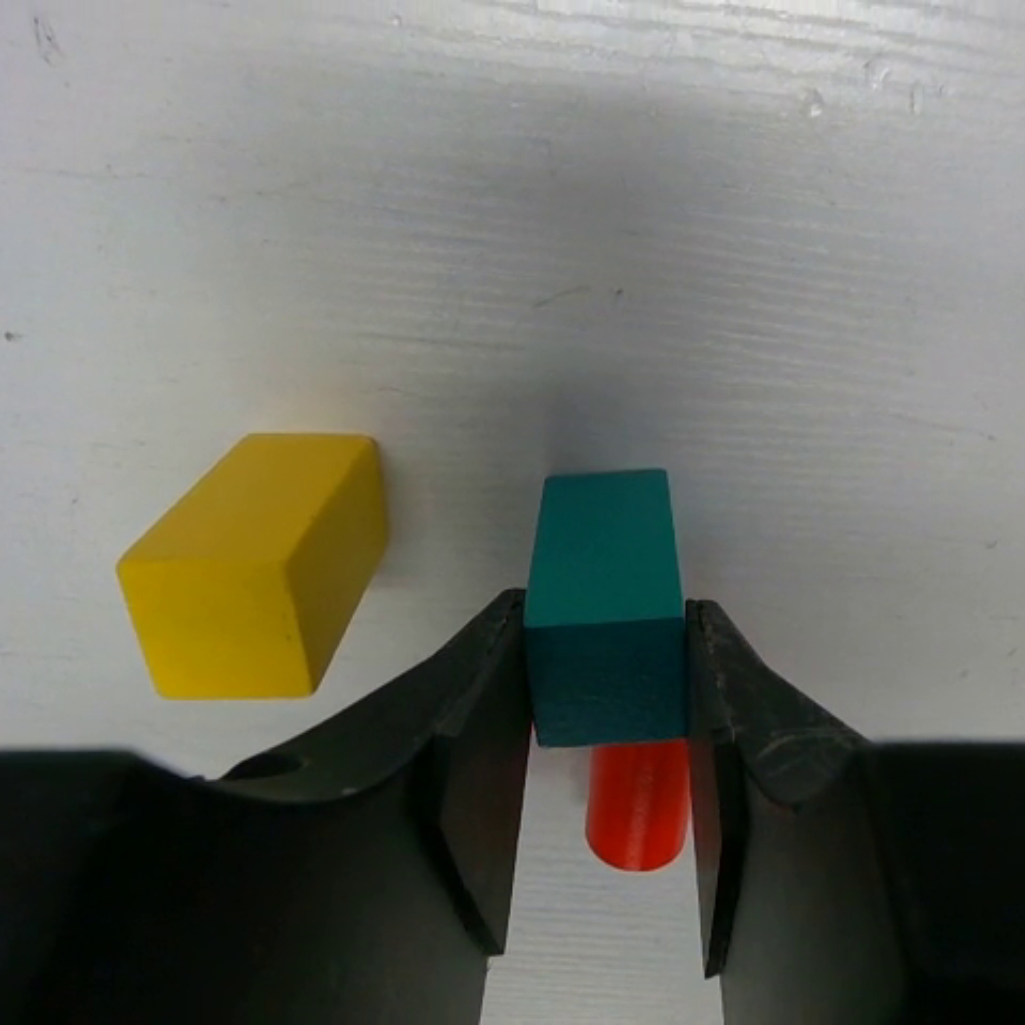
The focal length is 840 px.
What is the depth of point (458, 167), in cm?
14.1
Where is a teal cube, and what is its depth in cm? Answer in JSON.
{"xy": [603, 598], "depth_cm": 13.4}
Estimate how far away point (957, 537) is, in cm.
17.7
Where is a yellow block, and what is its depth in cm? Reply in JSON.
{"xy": [242, 588], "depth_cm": 12.1}
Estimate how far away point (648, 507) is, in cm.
15.6
